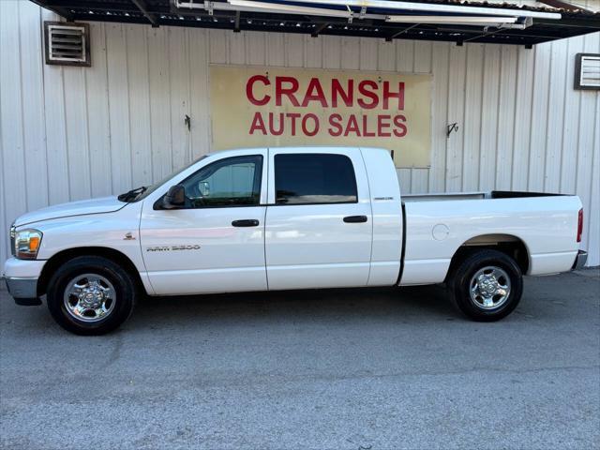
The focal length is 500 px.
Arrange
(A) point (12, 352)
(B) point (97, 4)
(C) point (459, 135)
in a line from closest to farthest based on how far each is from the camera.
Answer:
1. (A) point (12, 352)
2. (B) point (97, 4)
3. (C) point (459, 135)

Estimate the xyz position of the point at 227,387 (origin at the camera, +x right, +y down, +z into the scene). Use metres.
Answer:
(-0.58, 1.30, 4.00)

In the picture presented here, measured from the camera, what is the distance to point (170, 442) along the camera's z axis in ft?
10.5

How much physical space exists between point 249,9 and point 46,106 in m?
3.65

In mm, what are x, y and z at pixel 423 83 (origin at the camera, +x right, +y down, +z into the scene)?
(2083, -2384, 8430)

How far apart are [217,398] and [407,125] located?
19.8 feet

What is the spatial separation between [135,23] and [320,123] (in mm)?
3170

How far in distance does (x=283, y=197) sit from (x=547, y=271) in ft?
10.4

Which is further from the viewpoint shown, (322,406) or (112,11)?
(112,11)

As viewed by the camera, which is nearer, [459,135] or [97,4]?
[97,4]

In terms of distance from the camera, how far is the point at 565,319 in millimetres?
5969

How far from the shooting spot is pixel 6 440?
3.22 metres

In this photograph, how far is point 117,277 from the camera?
4.98 m

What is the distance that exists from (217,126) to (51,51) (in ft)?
8.48

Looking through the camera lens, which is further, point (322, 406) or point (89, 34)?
point (89, 34)

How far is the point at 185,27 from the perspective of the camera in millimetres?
7574

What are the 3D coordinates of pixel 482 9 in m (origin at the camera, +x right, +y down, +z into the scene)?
(2.17, -2.56, 5.93)

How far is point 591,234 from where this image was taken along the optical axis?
903cm

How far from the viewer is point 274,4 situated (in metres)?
5.59

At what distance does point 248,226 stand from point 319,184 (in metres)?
0.89

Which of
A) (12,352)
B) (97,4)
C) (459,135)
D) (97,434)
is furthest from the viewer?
(459,135)

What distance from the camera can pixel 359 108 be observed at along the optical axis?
8250mm

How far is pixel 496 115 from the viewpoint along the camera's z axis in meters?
8.68
